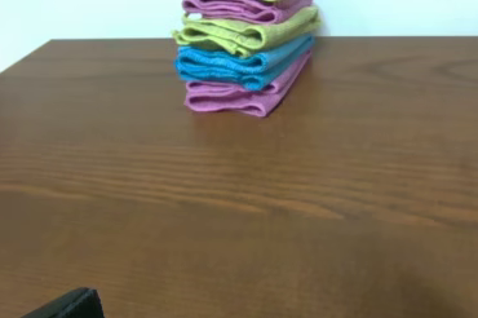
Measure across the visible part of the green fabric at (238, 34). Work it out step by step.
Actual size: about 17.0 cm
Edges: (176, 40), (315, 28)
Size in pixels = sqrt((315 - 176)^2 + (40 - 28)^2) = 140 px
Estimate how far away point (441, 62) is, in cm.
51.7
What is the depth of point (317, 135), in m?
0.417
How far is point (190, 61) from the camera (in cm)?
45.7
